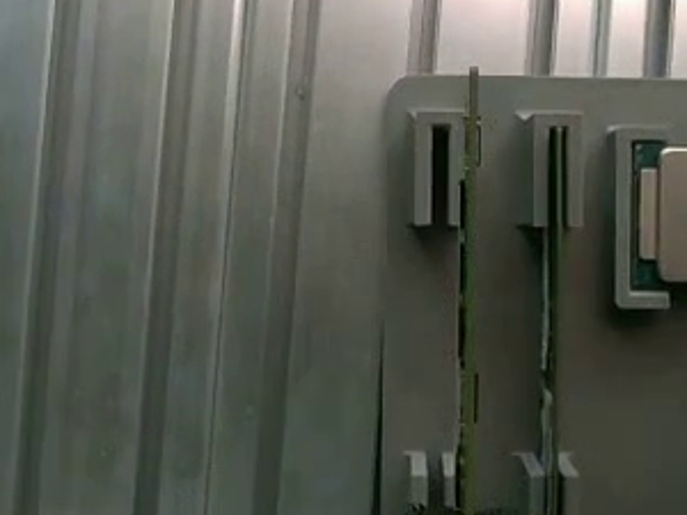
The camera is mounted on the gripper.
The distance between the lens and the grey holder plate located at (x=653, y=415) is 0.29 m.
distance from the grey holder plate located at (x=653, y=415) to the surface at (x=406, y=209) is roughly 0.11 m
The direct distance between the surface at (x=344, y=172) and the surface at (x=289, y=513) works out to 0.11 m.
The depth of the surface at (x=344, y=172) is 0.30 m.
The 3D distance between the surface at (x=564, y=381) and the surface at (x=65, y=51) comes to 0.20 m.
Along the camera's viewing axis, the surface at (x=163, y=195) is 0.31 m out.
The distance from the camera to the surface at (x=65, y=51) is 0.31 m.
